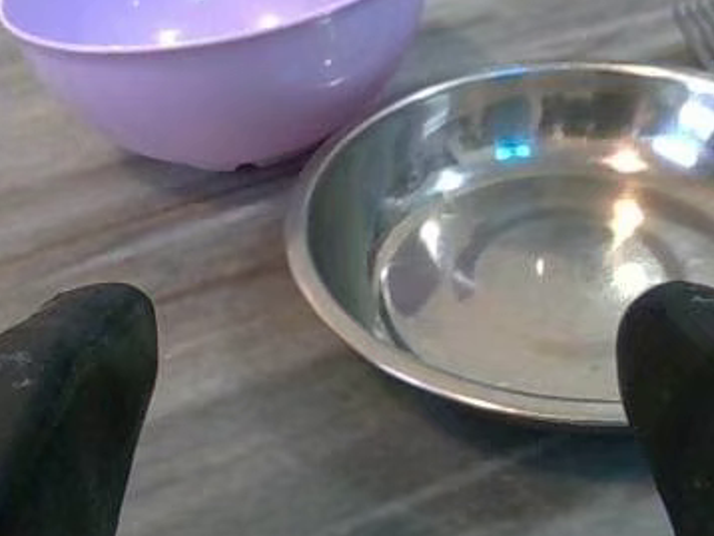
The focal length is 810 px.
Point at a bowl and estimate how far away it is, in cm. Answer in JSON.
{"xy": [216, 16], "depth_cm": 31.1}
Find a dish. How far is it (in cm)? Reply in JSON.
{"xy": [599, 234], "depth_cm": 22.2}
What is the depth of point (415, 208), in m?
0.23
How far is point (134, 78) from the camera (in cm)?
21.8
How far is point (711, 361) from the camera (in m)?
0.08
